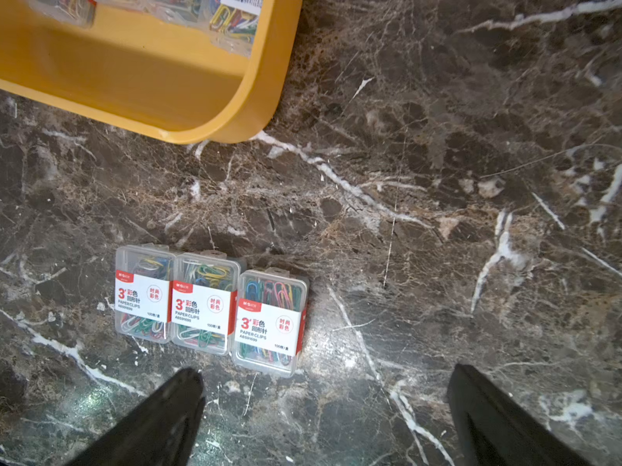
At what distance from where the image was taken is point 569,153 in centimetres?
15.9

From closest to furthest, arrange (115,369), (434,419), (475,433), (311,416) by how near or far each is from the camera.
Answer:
(475,433), (434,419), (311,416), (115,369)

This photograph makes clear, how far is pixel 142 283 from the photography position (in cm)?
21.5

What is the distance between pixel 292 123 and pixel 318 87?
31mm

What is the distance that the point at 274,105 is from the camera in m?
0.183

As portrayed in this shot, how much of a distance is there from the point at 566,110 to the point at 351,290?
181 mm

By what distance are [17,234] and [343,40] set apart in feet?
1.139

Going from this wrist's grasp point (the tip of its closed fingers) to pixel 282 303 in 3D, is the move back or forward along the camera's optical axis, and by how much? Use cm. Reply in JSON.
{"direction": "forward", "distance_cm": 9.7}

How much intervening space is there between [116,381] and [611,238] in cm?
42.4

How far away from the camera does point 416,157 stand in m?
0.180

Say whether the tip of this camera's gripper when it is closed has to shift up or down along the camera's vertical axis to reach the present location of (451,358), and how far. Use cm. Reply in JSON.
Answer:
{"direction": "down", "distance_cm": 3.8}

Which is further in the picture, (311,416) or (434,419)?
(311,416)

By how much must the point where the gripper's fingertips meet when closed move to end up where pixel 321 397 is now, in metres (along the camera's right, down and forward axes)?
(0.003, 0.079, 0.125)

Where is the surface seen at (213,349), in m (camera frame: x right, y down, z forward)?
(-0.076, 0.085, 0.210)

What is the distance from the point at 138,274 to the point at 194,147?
105 millimetres

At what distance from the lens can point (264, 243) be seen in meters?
0.215

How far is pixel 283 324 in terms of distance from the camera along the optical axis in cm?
19.2

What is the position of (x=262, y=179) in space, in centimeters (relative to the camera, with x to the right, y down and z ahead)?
(-3.8, -3.9, 20.9)

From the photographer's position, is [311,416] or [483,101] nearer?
[483,101]

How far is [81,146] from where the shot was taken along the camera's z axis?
24.4 centimetres

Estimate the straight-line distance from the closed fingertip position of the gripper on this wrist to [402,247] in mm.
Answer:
120

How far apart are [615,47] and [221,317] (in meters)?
0.307

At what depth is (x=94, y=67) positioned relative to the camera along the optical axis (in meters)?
0.226

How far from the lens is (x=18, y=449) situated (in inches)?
12.33

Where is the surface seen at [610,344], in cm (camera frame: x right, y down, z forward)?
(20.4, 7.1, 16.5)

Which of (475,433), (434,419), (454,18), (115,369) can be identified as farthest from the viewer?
(115,369)

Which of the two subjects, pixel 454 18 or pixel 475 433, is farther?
pixel 454 18
